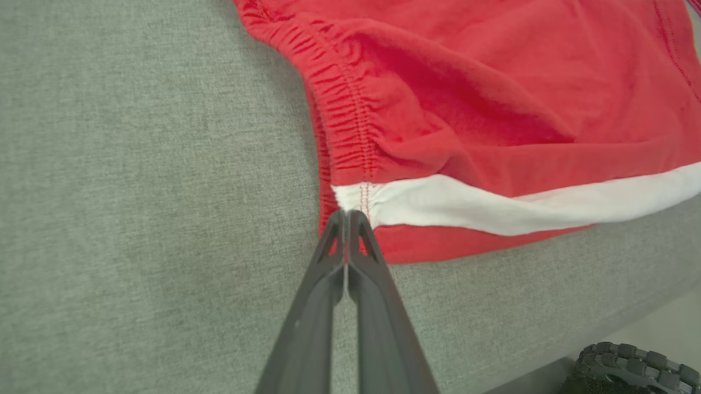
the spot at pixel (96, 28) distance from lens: 4 in
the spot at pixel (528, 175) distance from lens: 5 in
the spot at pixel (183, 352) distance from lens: 4 in
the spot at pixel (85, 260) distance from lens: 4 in
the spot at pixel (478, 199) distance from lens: 5 in
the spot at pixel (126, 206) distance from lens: 4 in
